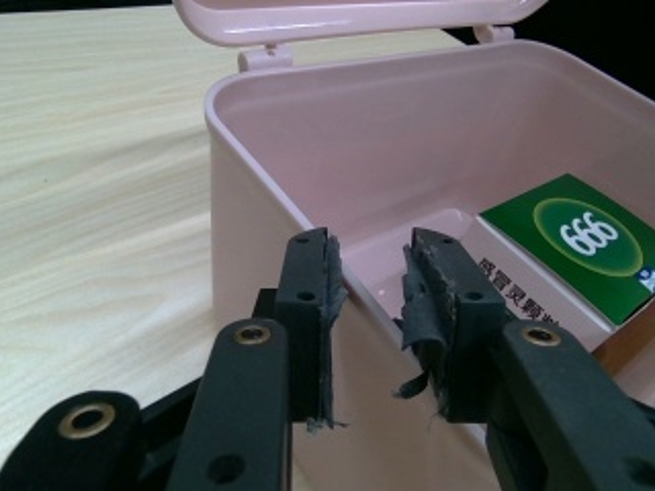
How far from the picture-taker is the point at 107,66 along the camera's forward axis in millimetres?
384

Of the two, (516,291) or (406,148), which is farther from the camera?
(406,148)

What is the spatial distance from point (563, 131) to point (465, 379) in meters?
0.234

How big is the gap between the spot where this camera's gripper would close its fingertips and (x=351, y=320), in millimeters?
20

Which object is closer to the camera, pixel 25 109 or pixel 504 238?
pixel 504 238

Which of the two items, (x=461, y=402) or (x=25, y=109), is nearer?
(x=461, y=402)

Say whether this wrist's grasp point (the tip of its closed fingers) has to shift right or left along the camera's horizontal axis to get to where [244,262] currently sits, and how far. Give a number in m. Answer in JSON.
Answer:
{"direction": "left", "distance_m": 0.042}

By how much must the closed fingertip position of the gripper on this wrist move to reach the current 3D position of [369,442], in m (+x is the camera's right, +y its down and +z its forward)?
(0.000, 0.044, 0.001)

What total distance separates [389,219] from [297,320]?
0.726 feet

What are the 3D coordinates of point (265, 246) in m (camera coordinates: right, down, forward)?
(-0.019, 0.000, 0.134)

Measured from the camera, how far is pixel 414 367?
0.274 ft

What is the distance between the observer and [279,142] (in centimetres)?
18.9

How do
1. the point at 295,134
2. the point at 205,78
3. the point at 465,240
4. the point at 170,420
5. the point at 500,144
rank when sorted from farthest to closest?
the point at 205,78
the point at 500,144
the point at 465,240
the point at 295,134
the point at 170,420

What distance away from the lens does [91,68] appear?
37.5cm

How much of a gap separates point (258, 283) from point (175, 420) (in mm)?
94

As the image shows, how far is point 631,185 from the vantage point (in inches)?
9.39

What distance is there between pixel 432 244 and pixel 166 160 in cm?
26.5

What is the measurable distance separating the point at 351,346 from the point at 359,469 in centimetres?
5.4

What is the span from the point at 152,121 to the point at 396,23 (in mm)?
219

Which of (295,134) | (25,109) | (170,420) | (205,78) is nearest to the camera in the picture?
(170,420)

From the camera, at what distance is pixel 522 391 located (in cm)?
6.2

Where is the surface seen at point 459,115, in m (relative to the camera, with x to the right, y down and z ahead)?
(0.077, -0.076, 0.257)

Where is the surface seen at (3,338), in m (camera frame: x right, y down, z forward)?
(-0.151, 0.044, 0.208)

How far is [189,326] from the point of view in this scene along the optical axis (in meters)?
0.231

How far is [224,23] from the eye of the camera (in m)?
0.155

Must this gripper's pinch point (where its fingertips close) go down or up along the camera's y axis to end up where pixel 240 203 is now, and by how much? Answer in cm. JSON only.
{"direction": "up", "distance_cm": 2.0}

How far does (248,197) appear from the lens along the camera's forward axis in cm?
12.6
